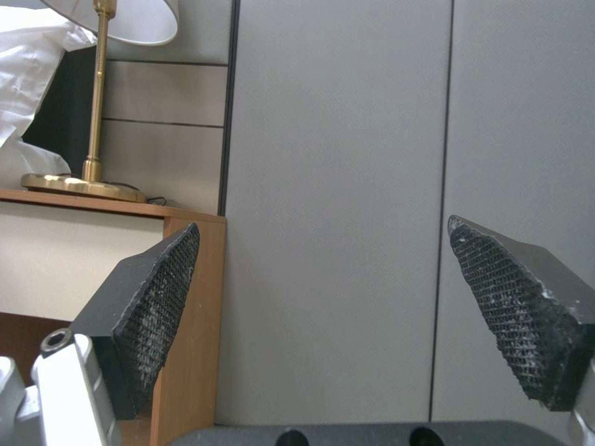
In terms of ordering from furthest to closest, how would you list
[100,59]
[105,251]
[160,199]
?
[160,199] → [100,59] → [105,251]

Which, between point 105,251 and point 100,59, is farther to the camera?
point 100,59

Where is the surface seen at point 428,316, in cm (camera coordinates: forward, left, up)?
(71.9, -31.0, -16.7)

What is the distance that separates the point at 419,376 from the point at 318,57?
64.1cm

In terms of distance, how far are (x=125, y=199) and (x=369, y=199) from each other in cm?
55.1

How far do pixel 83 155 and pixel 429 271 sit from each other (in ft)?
2.960

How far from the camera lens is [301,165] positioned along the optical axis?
0.759 m

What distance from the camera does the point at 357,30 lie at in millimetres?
751

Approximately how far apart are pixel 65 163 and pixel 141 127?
0.190 m

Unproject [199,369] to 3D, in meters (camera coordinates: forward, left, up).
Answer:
(0.646, 0.215, -0.237)

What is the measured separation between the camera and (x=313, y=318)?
0.748 meters

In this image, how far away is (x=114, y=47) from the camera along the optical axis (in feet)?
2.685

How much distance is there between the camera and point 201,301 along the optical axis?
0.636 m

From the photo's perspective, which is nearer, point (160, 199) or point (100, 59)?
point (100, 59)

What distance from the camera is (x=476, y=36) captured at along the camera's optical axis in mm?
719

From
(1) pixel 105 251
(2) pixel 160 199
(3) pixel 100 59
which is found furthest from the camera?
(2) pixel 160 199

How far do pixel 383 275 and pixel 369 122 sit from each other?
28.5cm

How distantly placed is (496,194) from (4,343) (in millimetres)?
1114

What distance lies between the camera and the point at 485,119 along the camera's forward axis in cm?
71.3

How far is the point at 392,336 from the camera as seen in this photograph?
2.386 feet

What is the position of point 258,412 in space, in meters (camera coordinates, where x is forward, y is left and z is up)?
(0.758, 0.104, -0.359)

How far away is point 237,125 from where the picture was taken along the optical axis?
0.780 metres

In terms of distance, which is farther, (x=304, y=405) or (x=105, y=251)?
(x=304, y=405)
